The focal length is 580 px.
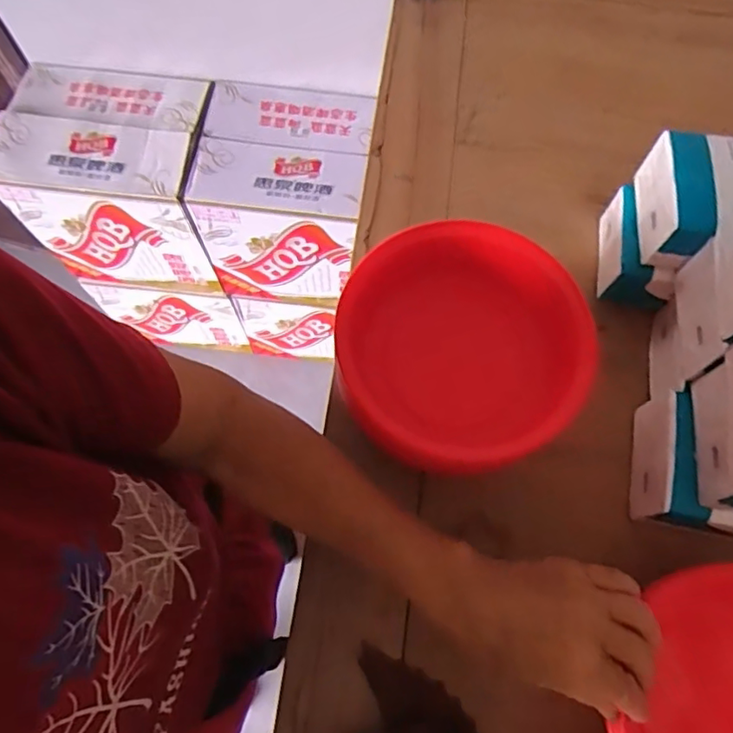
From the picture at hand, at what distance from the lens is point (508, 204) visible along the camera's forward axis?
54.3 cm

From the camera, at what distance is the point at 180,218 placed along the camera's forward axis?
887 mm

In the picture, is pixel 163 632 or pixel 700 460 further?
pixel 700 460

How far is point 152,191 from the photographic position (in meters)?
0.849

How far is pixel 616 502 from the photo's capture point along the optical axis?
1.453 ft

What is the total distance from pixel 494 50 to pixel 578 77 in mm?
89

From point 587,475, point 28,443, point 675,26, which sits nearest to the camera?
point 28,443

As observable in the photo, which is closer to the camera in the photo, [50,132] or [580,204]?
[580,204]

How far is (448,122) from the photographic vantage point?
1.882 ft

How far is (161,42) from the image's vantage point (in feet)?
3.293

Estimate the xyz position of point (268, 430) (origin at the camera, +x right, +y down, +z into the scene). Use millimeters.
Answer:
(-60, 39, 357)

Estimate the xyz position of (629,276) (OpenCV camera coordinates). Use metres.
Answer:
(0.208, -0.071, 0.459)

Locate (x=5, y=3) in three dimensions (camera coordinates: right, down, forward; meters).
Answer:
(-0.523, -0.527, 0.842)

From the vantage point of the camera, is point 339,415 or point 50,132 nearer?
point 339,415

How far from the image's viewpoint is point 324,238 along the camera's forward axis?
88.1 cm

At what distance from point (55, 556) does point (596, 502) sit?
365 millimetres

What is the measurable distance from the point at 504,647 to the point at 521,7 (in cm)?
61.9

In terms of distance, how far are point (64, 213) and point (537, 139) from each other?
0.718 m

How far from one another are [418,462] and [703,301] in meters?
0.226

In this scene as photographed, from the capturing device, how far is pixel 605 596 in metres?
0.340

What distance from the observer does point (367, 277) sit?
0.399 metres

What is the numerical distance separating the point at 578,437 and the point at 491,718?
208 millimetres

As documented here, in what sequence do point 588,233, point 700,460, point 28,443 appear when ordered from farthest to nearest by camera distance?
point 588,233, point 700,460, point 28,443
